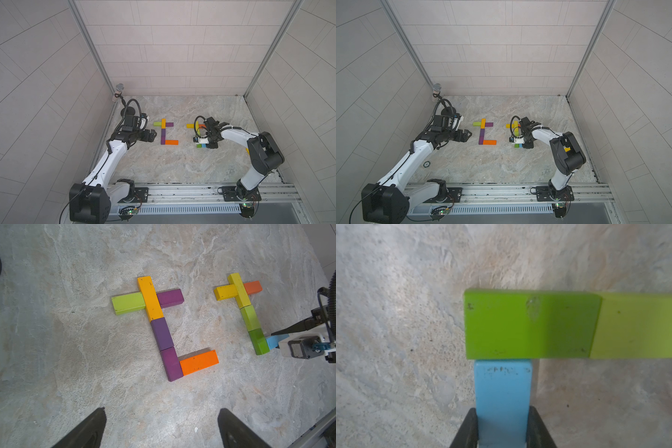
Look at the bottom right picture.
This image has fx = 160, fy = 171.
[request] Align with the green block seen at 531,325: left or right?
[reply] right
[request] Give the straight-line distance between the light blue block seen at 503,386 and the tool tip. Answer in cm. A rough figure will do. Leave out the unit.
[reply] 3
